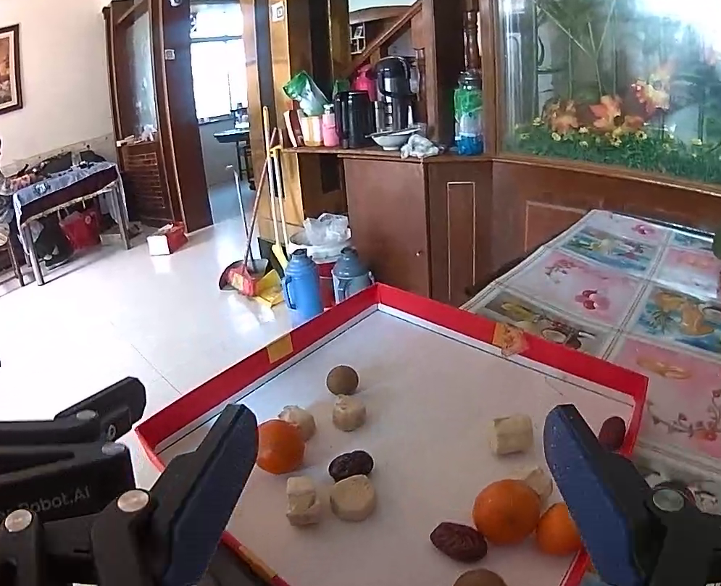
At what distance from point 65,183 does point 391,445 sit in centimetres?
356.9

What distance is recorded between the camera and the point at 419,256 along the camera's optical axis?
168.8 centimetres

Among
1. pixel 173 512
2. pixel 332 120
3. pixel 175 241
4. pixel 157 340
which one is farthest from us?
pixel 175 241

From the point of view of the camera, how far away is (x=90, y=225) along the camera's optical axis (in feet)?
11.310

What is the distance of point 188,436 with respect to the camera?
0.288 m

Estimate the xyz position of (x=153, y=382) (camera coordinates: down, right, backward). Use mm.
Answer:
(359, -839, -1643)

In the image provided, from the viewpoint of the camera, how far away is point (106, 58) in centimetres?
379.2

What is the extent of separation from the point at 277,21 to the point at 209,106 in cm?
325.8

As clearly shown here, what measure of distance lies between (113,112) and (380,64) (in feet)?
12.223

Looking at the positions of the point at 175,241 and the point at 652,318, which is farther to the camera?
the point at 175,241

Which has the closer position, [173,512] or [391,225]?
[173,512]

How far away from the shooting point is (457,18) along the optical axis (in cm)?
147.8

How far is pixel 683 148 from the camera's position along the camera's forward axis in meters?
1.080

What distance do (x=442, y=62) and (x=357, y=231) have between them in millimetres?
781

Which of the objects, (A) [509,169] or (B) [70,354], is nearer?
(A) [509,169]

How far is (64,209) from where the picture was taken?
3.347 metres

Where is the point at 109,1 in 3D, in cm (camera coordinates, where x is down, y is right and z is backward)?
(-305.5, -277.1, -344.2)

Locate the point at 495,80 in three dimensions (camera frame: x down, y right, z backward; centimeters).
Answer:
(-74.7, 45.8, -138.2)

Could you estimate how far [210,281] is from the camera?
8.384ft

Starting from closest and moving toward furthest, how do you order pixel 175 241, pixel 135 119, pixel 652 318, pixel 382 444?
pixel 382 444 < pixel 652 318 < pixel 175 241 < pixel 135 119

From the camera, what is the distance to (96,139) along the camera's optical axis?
4016 mm

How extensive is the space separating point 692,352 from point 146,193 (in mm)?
4287

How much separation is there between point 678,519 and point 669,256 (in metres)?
0.620
